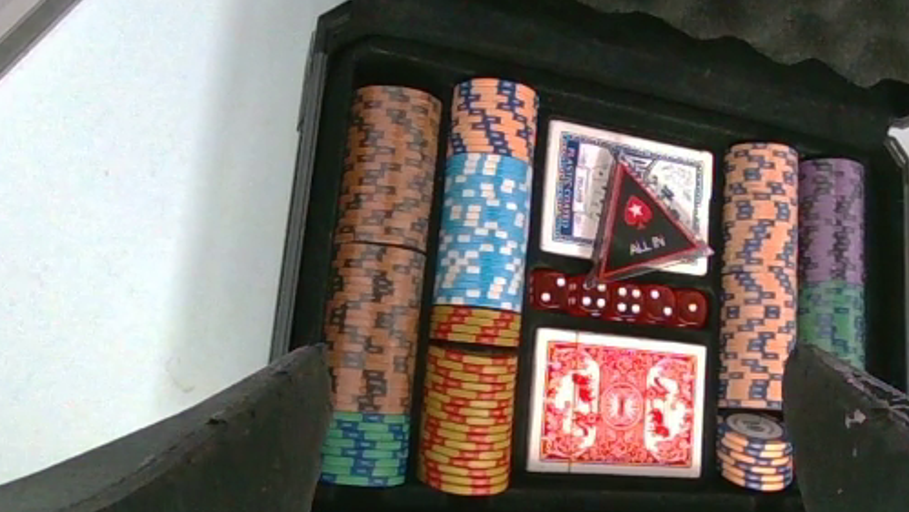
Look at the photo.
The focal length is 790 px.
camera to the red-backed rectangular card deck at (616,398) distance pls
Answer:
Maybe 36.9 centimetres.
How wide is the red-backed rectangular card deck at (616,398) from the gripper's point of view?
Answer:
Maybe 6.3 centimetres.
